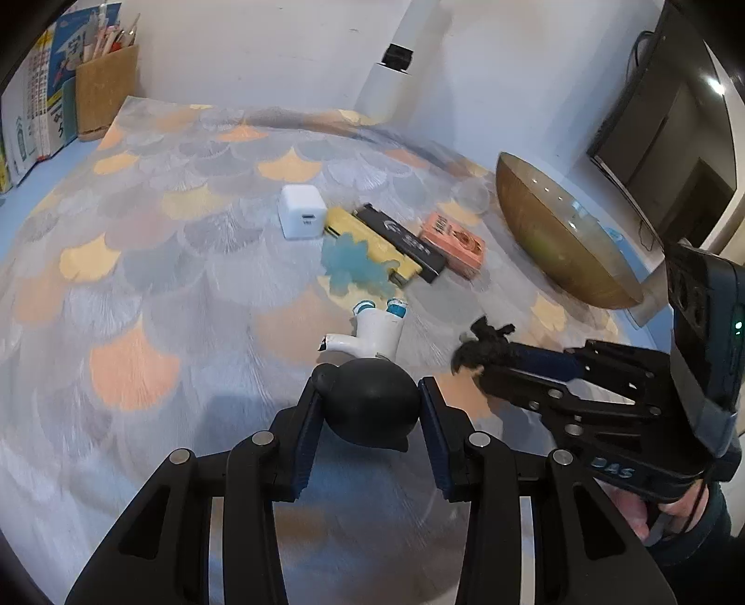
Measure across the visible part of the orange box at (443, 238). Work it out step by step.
Actual span ≈ 5.7 cm
Edges: (422, 225), (482, 264)
Span in pixels = sqrt((482 - 422)^2 + (264 - 225)^2) = 72 px
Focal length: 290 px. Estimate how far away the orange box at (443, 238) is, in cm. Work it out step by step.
Distance from the camera = focal length * actual span / span in pixels = 290 * 5.7 / 72 = 23.0 cm
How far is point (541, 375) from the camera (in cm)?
15.7
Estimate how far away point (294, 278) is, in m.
0.165
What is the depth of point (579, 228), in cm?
36.7
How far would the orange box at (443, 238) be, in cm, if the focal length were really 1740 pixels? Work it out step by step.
Distance from the camera = focal length * actual span / span in pixels = 1740 * 5.7 / 72 = 137.8 cm
